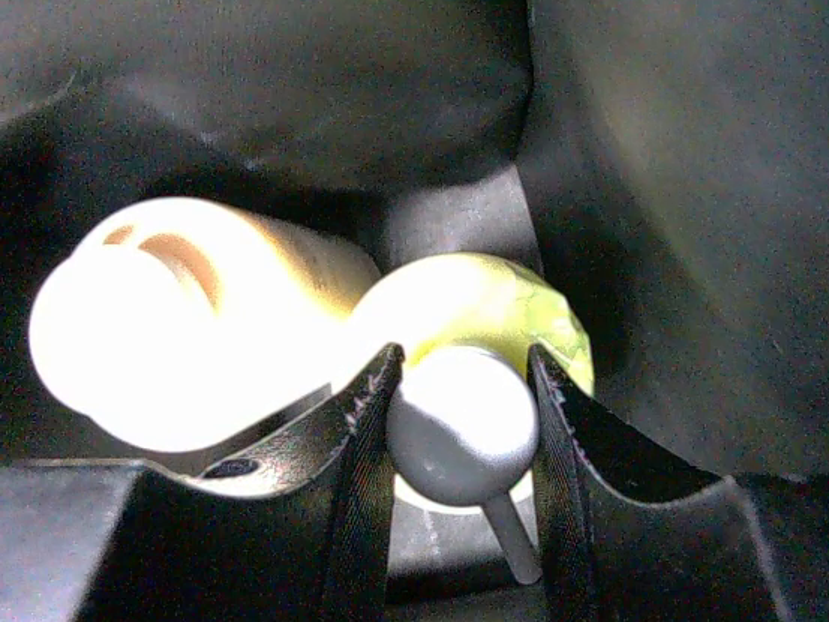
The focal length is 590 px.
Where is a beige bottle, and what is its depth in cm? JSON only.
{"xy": [195, 313], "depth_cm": 13.8}
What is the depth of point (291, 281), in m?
0.159
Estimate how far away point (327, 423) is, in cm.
9.3
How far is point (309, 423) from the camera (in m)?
0.094
